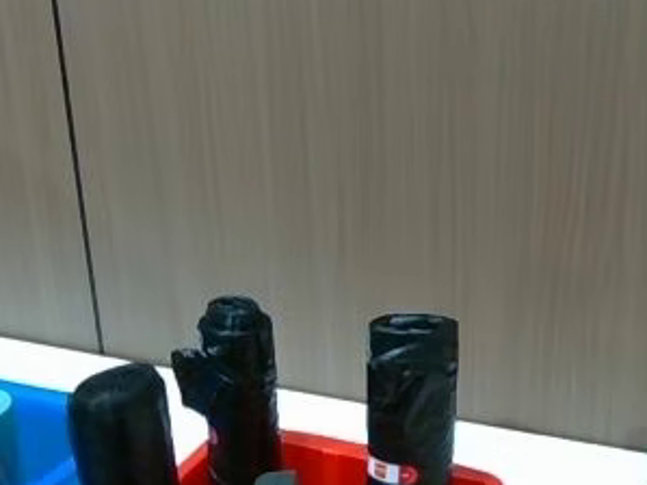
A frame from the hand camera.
- Please report the distance between the lens and the spot at x=470, y=66. No need to be exact. Say it as you would aloud.
- Fifty-six centimetres
- How far away does the spot at x=104, y=79 sit from the point where this was shot? No need to be exact. Say it as you would aloud.
- Sixty-nine centimetres
- What's the range from the camera to the spot at x=165, y=466? No need to be exact. Say it as you would aloud.
- Thirty-nine centimetres
- Along the viewing direction, how far away is the spot at x=78, y=105? No need to be exact. Say it as you would aloud.
- Seventy-one centimetres
- depth of the spot at x=100, y=180
No need to be exact. Say it as you would aloud.
- Seventy-three centimetres
- Say the depth of the spot at x=234, y=466. No need to be exact. Say it as you would aloud.
- Forty-eight centimetres
- Between the spot at x=78, y=105 and the spot at x=104, y=79, how far is it? No need to be exact. Say it as you would aloud.
- Four centimetres
